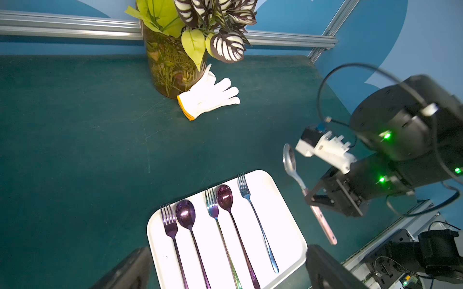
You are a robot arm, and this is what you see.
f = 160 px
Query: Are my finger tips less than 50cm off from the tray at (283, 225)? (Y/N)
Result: Y
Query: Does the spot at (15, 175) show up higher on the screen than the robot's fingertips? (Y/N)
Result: Y
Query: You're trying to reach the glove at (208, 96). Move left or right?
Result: Left
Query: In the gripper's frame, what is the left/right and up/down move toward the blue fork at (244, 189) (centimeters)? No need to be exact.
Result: 4cm to the right and 16cm down
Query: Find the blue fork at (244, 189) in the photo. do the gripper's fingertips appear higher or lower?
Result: Lower
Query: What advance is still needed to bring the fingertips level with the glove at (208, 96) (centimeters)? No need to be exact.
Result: About 42cm
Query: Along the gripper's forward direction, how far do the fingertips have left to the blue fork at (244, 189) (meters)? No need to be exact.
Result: About 0.25m
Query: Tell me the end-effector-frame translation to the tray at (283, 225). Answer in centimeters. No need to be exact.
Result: 13cm to the right, 22cm down and 21cm forward
